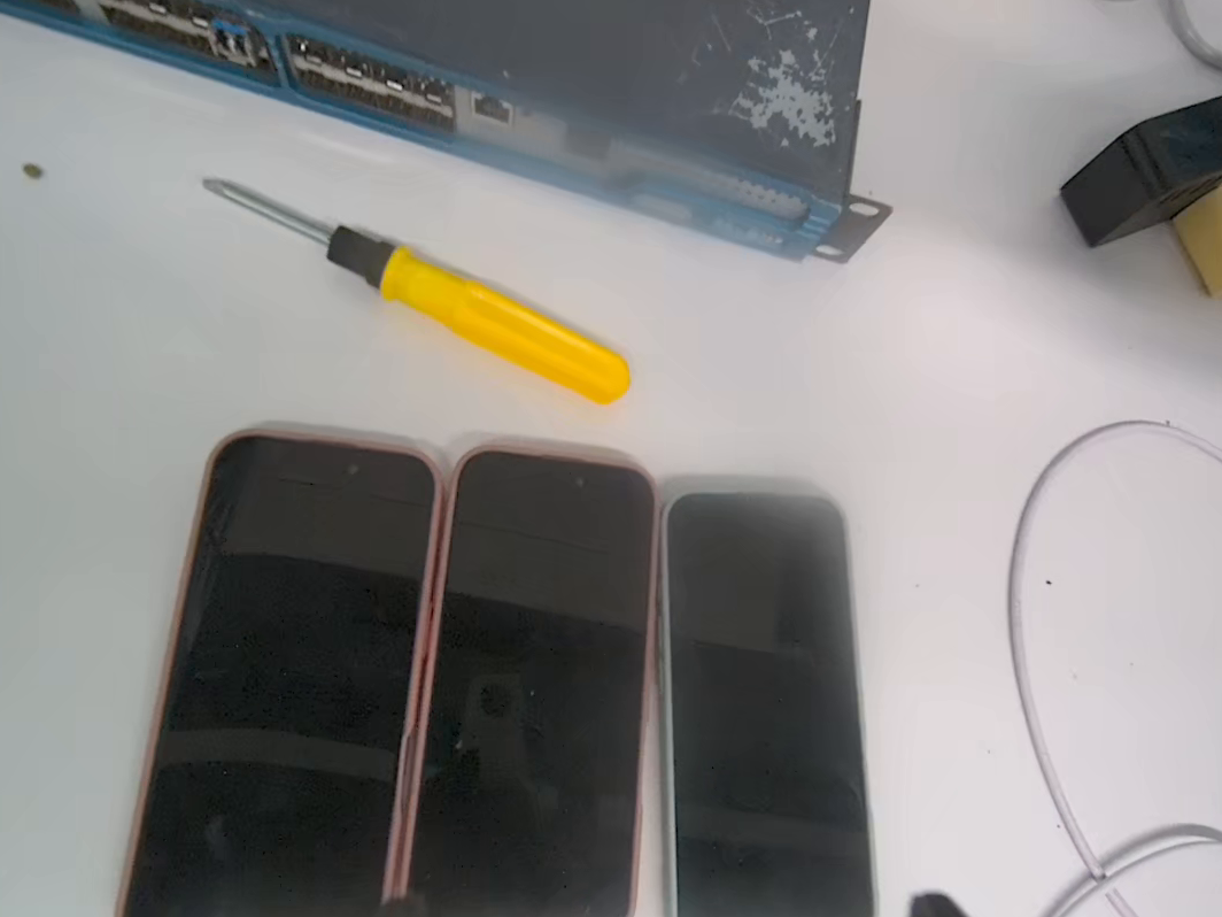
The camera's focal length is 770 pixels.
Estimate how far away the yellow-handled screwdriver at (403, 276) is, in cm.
27.3
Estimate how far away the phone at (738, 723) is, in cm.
28.7
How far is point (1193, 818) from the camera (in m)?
0.31
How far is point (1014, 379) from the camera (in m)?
0.34
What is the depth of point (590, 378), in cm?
28.4
